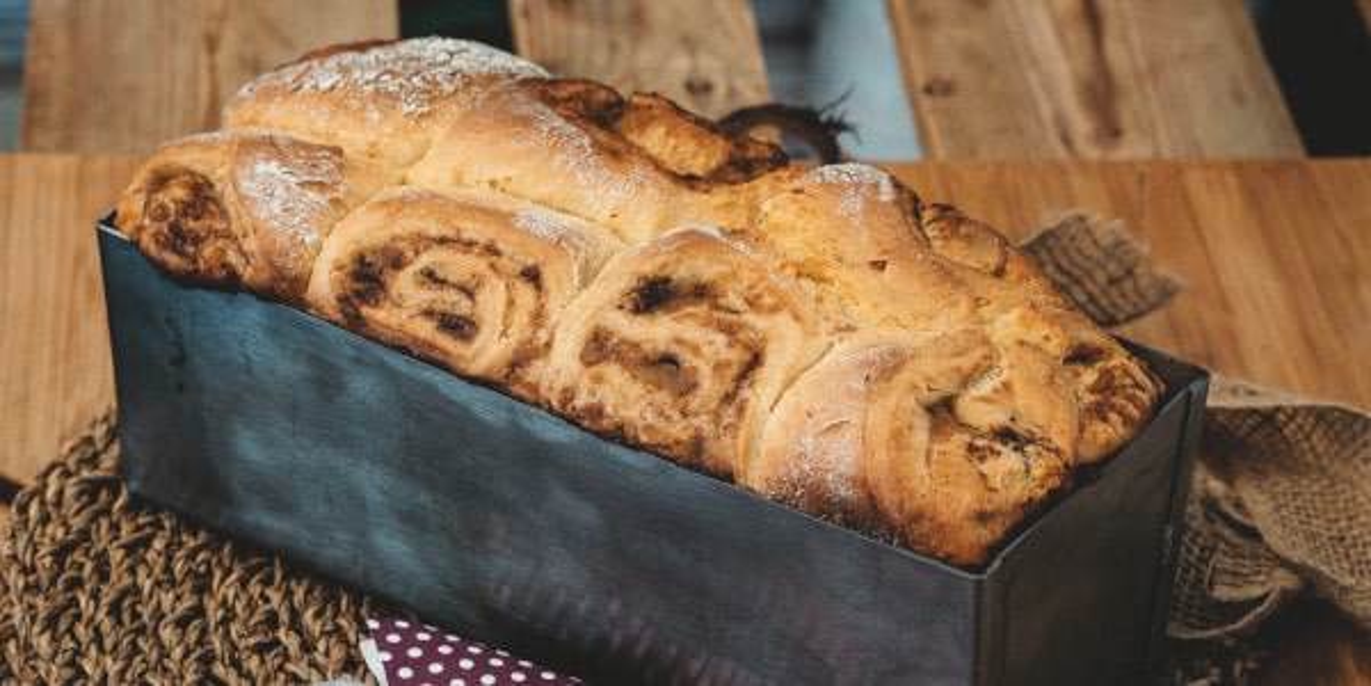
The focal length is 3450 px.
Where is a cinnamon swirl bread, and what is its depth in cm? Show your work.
Pixel: (656, 286)
Opposite edges: (163, 149), (1132, 433)
Size in pixels = sqrt((1132 - 163)^2 + (433 - 149)^2) = 1010 px
Physical size: about 27.0 cm
Distance = focal length * physical size / size in pixels = 3450 * 27.0 / 1010 = 92.2 cm
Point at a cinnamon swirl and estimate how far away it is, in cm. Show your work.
Pixel: (458, 280)
Opposite edges: (314, 270), (583, 286)
Size in pixels = sqrt((583 - 314)^2 + (286 - 270)^2) = 269 px
Physical size: about 7.3 cm
Distance = focal length * physical size / size in pixels = 3450 * 7.3 / 269 = 93.6 cm
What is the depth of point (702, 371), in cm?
89.9
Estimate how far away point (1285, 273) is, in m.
1.176
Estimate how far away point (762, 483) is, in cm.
88.3
